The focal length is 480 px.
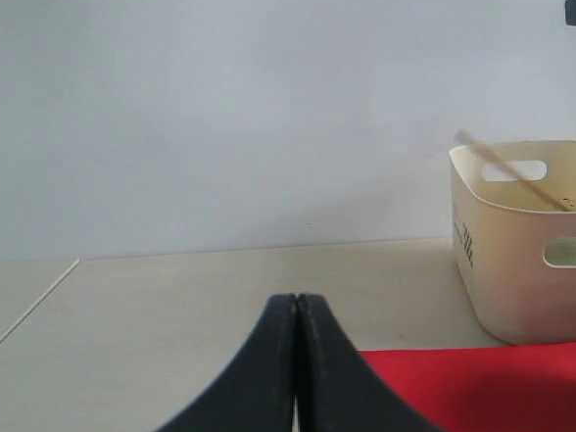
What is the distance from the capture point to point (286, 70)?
57.7 cm

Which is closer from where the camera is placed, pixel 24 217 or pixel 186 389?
pixel 186 389

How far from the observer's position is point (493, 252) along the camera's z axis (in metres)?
0.43

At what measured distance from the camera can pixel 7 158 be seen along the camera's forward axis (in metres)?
0.63

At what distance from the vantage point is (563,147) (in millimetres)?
575

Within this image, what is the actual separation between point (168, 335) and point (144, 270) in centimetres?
16.6

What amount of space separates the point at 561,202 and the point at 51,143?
2.090ft

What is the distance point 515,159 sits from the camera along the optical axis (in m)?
0.59

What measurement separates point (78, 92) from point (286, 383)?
1.967 feet

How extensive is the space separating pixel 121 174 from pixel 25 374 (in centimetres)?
26.5

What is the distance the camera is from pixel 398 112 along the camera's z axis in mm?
597

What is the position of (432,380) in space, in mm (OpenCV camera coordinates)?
(115, 131, 390)

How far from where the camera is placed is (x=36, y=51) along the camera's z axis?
574 millimetres

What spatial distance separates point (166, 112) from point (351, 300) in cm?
32.1

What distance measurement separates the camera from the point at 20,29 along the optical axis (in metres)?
0.56

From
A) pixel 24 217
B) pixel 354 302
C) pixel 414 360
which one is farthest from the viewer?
pixel 24 217

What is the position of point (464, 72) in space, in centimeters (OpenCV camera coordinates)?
(21.3, -17.3, 57.5)

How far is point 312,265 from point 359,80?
0.24m

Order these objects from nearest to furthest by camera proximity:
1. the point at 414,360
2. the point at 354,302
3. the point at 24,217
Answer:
1. the point at 414,360
2. the point at 354,302
3. the point at 24,217

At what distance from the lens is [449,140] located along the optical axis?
0.61 m

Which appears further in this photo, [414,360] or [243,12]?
[243,12]

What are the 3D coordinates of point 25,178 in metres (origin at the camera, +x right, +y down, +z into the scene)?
(-0.343, -0.049, 0.643)

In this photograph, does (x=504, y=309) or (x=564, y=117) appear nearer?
(x=504, y=309)
